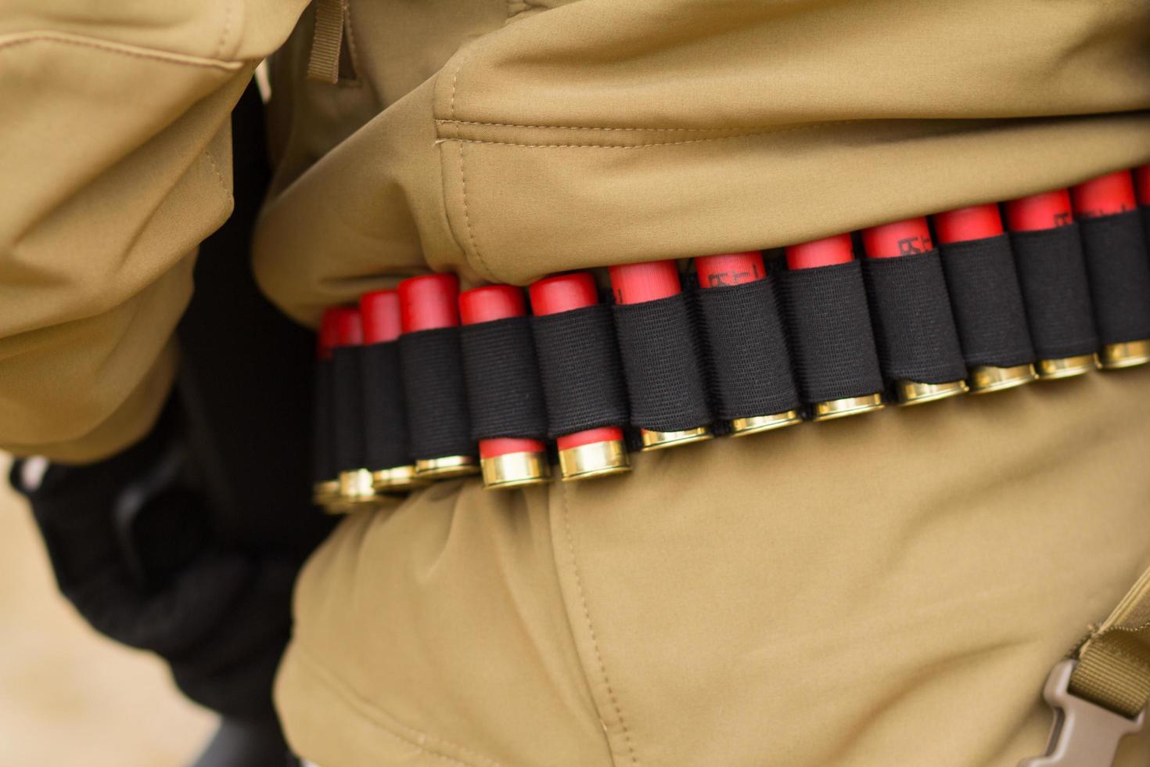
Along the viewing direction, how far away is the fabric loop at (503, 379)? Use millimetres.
approximately 464 millimetres
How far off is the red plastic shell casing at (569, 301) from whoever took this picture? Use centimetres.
approximately 45.1 centimetres
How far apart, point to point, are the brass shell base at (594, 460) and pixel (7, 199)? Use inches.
approximately 7.1 inches
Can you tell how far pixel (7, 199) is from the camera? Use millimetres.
approximately 374 millimetres
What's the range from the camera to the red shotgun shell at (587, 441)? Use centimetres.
approximately 44.6 centimetres
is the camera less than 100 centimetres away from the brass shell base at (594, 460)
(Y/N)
Y
